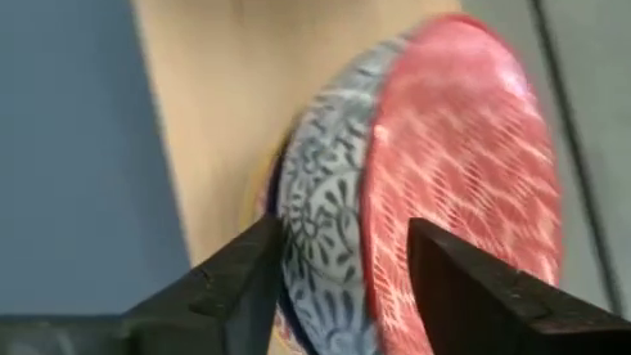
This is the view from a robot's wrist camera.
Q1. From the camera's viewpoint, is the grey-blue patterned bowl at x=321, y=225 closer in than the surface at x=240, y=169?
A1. yes

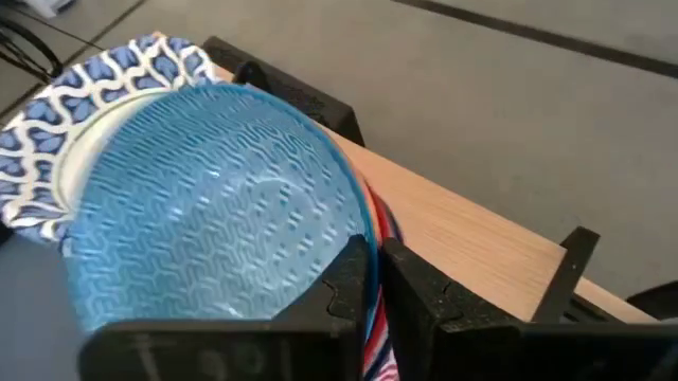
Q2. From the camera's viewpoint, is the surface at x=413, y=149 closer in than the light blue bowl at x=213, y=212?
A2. no

